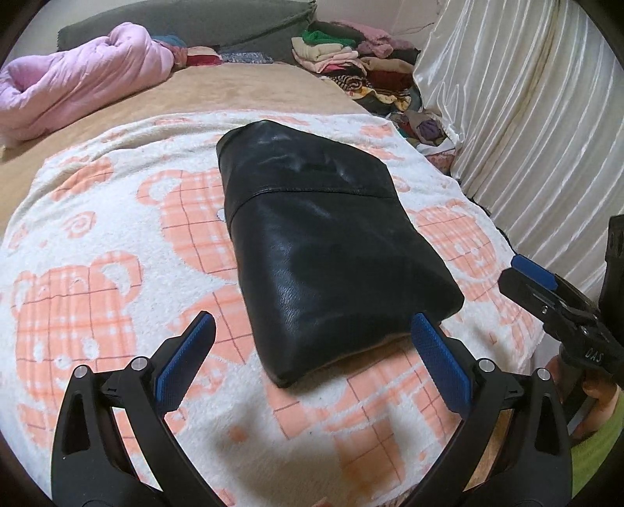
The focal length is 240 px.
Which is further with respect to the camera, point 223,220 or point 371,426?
point 223,220

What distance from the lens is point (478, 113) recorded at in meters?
1.170

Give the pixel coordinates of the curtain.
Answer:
(527, 137)

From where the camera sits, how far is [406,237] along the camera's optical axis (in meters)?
0.229

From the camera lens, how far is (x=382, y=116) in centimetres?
152.1

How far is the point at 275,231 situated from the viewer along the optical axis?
0.616 ft

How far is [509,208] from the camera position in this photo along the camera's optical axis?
3.828 ft

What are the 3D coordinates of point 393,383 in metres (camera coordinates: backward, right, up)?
(-0.210, 0.084, -0.138)

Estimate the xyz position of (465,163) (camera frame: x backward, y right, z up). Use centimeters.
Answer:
(-134.1, 106.8, 59.6)

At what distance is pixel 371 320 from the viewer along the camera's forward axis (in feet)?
0.548

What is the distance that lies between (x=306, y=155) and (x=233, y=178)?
8.5 centimetres

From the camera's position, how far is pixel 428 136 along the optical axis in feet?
4.373

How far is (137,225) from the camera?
0.256m

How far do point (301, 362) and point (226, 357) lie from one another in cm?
9.2

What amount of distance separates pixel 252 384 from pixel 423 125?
1.712 metres

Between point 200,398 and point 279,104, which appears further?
point 279,104

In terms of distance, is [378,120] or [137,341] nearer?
[137,341]

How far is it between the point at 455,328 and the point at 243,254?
27.7 centimetres
